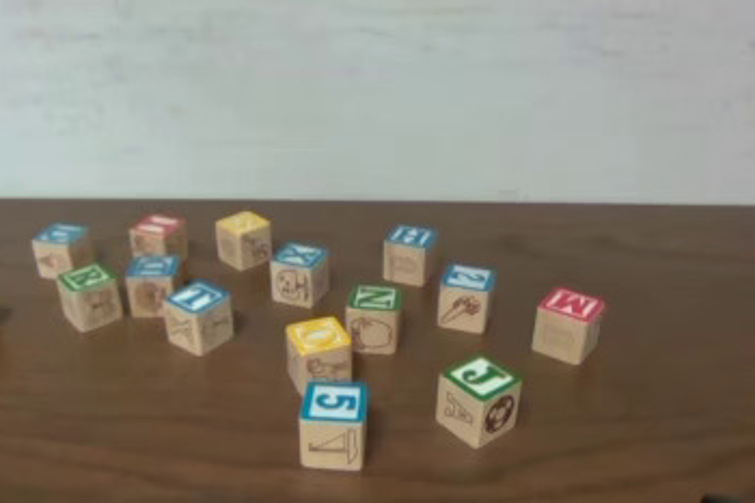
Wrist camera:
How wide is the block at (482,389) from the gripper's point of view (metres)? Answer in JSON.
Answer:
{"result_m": 0.043}
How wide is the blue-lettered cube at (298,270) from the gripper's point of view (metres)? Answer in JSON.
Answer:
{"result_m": 0.038}
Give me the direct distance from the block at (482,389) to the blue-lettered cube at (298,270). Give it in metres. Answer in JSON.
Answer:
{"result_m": 0.160}
